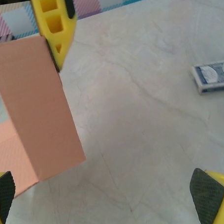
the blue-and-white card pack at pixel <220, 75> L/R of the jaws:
right
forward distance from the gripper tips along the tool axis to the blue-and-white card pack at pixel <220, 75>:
28.0 cm
